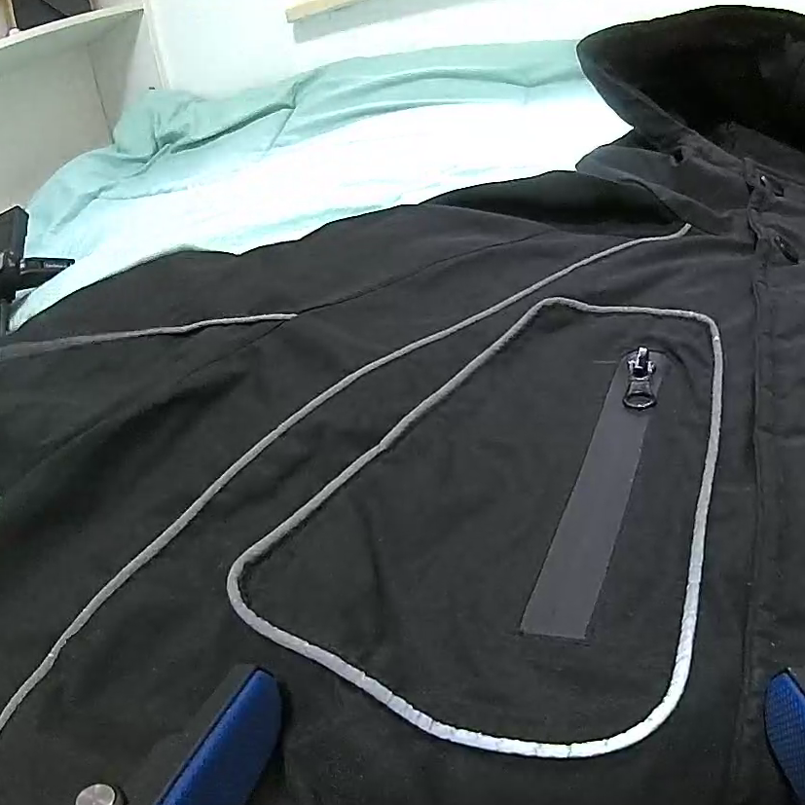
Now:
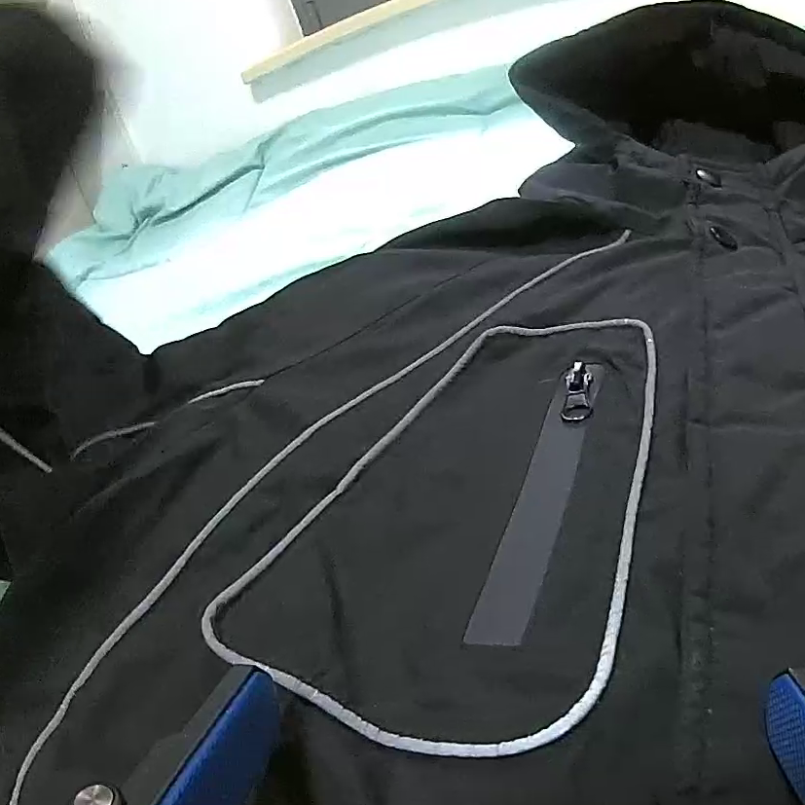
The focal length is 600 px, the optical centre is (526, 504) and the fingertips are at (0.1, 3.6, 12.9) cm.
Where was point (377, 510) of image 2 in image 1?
[422, 474]
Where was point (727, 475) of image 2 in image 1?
[794, 488]
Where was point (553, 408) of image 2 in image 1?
[613, 391]
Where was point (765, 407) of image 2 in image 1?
out of view
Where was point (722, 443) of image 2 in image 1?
[789, 454]
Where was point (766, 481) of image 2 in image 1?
out of view
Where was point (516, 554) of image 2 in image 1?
[576, 541]
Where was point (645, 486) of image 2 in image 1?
[715, 487]
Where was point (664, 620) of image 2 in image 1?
[733, 630]
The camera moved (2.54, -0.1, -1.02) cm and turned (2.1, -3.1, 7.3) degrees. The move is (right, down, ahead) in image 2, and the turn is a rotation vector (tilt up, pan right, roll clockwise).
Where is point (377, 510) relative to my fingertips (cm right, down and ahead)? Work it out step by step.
Match in image 1: (422, 474)
Lens distortion: small
Corrected for the turn = (422, 474) rotated by (-2.1, 3.1, -7.3) degrees = (454, 507)
Disparity in x = 454 - 377 = 77 px
Pixels from centre = 454 - 526 = -72 px
Depth = (focal length * move right - pixels from centre * move ahead) / disparity = (600 * 2.54 - (-72) * (-1.02)) / 77 = (1524 - 73.44) / 77 = 1450.56 / 77 = 18.8 cm
Right of the camera = (x - centre x) * depth / focal length = (377 - 526) * 18.8 / 600 = -4.7 cm
Down from the camera = (y - centre y) * depth / focal length = (510 - 504) * 18.8 / 600 = 0.2 cm
Offset = (right, down, depth) - fingertips = (-4.7, 0.2, 18.8) - (0.1, 3.6, 12.9) = (-4.8, -3.4, 5.9) cm
Between the fingers? no
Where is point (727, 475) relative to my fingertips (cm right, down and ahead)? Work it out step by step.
Match in image 1: (794, 488)
Lens distortion: too large to triangulate
Estimated depth ≈ 16.0 cm
Right of the camera ≈ 5.6 cm
Down from the camera ≈ -0.8 cm
Offset = (right, down, depth) - fingertips = (5.6, -0.8, 16.0) - (0.1, 3.6, 12.9) = (5.5, -4.4, 3.1) cm
Between the fingers? no
